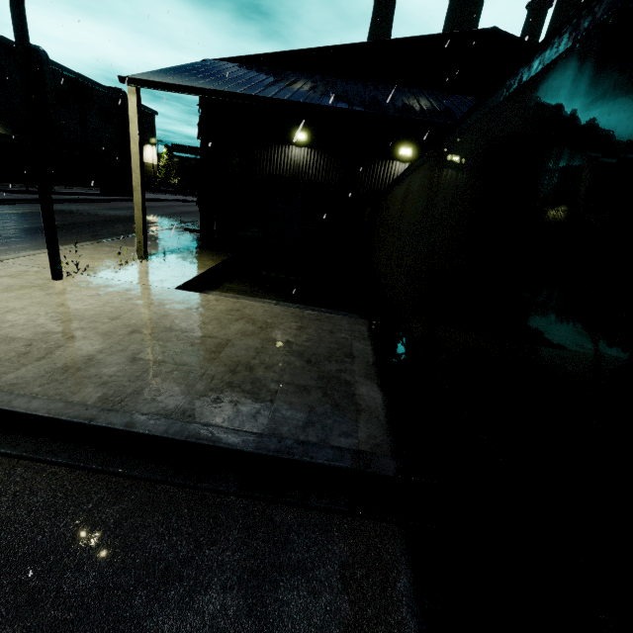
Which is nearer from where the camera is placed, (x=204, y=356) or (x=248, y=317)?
(x=204, y=356)

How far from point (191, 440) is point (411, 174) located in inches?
230

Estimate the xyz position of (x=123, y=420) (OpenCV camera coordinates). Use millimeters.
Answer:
(-2410, 1301, 3945)

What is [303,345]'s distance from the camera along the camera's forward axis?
22.0 feet

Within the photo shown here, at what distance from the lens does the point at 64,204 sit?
2442cm

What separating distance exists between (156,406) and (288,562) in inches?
101

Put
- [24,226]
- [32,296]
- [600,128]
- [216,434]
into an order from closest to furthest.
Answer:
1. [600,128]
2. [216,434]
3. [32,296]
4. [24,226]

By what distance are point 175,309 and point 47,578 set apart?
561cm

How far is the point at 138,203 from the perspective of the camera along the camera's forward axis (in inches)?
419

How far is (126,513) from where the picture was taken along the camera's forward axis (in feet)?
10.4

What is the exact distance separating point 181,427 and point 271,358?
7.44 ft

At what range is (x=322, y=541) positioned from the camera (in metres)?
3.20

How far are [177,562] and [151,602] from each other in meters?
0.32

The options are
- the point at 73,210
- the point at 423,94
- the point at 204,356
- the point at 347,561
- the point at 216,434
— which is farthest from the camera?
the point at 73,210

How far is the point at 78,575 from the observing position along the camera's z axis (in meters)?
2.65

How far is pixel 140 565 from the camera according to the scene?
2779 millimetres

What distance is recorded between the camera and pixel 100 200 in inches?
1167

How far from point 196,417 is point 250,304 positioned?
15.5ft

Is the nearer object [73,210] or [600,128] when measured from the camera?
[600,128]

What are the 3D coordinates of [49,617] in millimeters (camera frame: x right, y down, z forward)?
(-2003, 2264, 2379)

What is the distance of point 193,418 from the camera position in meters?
4.19

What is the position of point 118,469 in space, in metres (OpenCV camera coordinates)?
(-2.22, 1.71, 3.55)

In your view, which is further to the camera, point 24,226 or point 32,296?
point 24,226
